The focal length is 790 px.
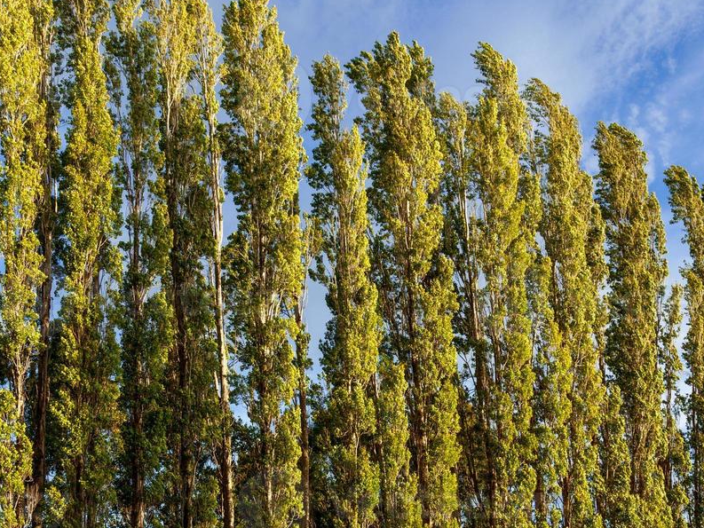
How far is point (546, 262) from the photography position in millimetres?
31999

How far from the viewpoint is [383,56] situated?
3119 cm

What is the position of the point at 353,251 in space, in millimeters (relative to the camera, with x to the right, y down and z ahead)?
(48, -395, 27193)

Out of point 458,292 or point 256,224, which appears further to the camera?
point 458,292

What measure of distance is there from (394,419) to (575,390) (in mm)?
9013

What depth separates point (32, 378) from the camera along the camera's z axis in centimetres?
2437

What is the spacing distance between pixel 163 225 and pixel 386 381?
8818 mm

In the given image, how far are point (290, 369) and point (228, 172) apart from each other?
23.6ft

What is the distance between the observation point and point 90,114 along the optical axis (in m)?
24.2

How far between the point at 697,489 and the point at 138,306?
1039 inches

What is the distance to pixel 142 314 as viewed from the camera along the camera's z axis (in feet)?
80.2

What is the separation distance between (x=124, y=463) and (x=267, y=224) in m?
8.67

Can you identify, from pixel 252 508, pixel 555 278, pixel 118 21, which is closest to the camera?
pixel 252 508

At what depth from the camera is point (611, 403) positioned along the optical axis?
32713 mm

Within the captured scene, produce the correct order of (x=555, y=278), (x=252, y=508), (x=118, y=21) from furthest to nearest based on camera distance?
(x=555, y=278), (x=118, y=21), (x=252, y=508)

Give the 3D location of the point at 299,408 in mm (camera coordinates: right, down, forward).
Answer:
(-1663, 4584, 24788)

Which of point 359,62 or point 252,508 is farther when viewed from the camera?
point 359,62

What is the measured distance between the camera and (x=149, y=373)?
23.8m

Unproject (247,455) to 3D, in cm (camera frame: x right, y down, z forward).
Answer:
(-334, 610, 2478)

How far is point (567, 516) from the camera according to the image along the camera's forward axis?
28.7 m

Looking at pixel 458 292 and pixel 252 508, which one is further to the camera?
pixel 458 292

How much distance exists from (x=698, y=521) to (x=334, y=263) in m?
21.3

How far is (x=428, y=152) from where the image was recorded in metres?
29.7
